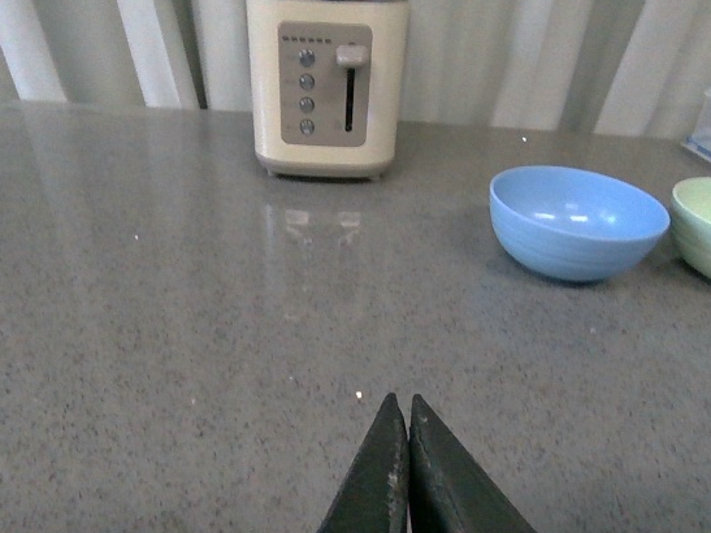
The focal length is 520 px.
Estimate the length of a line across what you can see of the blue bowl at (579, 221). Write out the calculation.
Physical size ≈ 12.0 cm
Edge pixels: (490, 211), (662, 240)
Apparent size = √((662 − 490)² + (240 − 211)²) = 174 px
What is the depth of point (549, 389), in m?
0.304
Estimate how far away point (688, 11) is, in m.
0.652
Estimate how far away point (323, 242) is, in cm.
44.4
